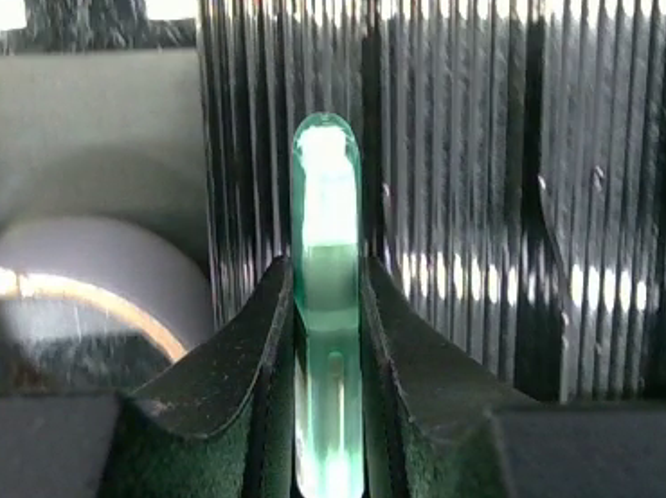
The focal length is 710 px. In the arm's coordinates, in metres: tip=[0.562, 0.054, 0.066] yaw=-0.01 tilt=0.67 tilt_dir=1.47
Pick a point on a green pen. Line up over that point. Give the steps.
Green pen: at (326, 247)
Going straight down, the gripper lands at: (329, 252)
Offset right in the picture ≈ -0.002 m
Offset up in the picture ≈ 0.006 m
Picture right, in the arm's axes = (cos(yaw), sin(yaw)) = (cos(-0.01), sin(-0.01)) = (1.000, -0.010)
Picture up, in the arm's axes = (-sin(yaw), cos(yaw)) = (0.010, 1.000)
Move = offset right * picture right + offset up * picture up = -0.002 * (1.000, -0.010) + 0.006 * (0.010, 1.000) = (-0.002, 0.006) m
Target = tip + move = (0.562, 0.054) + (-0.002, 0.006) = (0.560, 0.060) m
Length of the move = sqrt((-0.002)^2 + 0.006^2) = 0.006 m
Lined up before moving (within 0.02 m)? 0.006 < 0.02, so yes
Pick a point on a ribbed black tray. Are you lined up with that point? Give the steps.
Ribbed black tray: at (611, 85)
Going straight down, the gripper lands at: (329, 252)
Offset right in the picture ≈ 0.080 m
Offset up in the picture ≈ 0.031 m
Picture right, in the arm's axes = (cos(yaw), sin(yaw)) = (cos(-0.01), sin(-0.01)) = (1.000, -0.010)
Picture up, in the arm's axes = (-sin(yaw), cos(yaw)) = (0.010, 1.000)
Move = offset right * picture right + offset up * picture up = 0.080 * (1.000, -0.010) + 0.031 * (0.010, 1.000) = (0.080, 0.030) m
Target = tip + move = (0.562, 0.054) + (0.080, 0.030) = (0.642, 0.084) m
Length of the move = sqrt(0.080^2 + 0.030^2) = 0.085 m
Lined up (within 0.02 m)? 0.085 >= 0.02, so no
